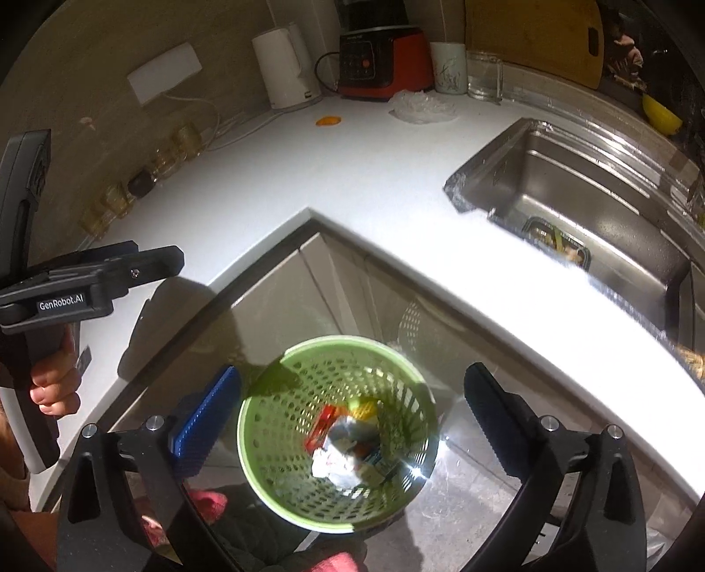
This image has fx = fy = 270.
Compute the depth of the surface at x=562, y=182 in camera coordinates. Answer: Close to 41.6 cm.
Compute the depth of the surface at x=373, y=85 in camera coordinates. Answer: Close to 47.8 cm.
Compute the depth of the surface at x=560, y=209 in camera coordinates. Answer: Close to 45.8 cm.
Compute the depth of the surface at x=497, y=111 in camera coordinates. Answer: Close to 41.1 cm.
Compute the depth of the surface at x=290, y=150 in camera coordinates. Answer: Close to 42.2 cm.
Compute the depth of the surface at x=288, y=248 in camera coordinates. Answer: Close to 33.7 cm.
